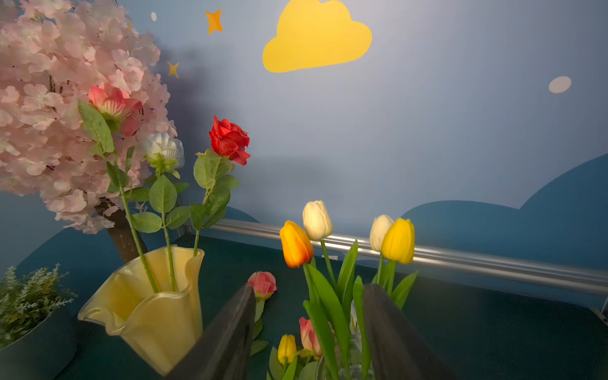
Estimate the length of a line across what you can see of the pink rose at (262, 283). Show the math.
Real size ~ 6.6 cm
Opposite edges: (254, 273), (271, 295)
Apparent size = sqrt((271 - 254)**2 + (295 - 273)**2) = 28 px
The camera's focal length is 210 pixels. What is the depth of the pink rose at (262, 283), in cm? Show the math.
Depth = focal length * real size / apparent size = 210 * 6.6 / 28 = 49.5 cm
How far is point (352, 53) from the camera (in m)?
0.432
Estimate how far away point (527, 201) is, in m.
0.402
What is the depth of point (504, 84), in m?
0.358
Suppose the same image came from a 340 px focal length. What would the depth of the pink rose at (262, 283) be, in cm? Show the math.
Depth = focal length * real size / apparent size = 340 * 6.6 / 28 = 80.1 cm
